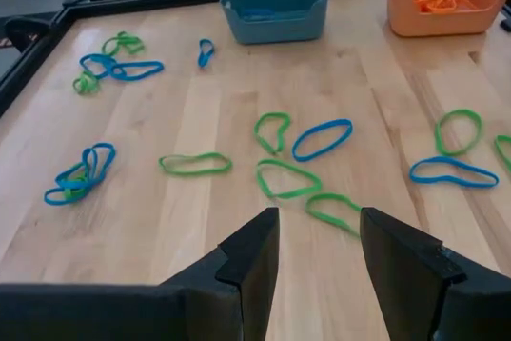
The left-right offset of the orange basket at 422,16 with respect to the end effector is 161 millimetres to the right.
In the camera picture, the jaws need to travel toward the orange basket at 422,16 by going up.
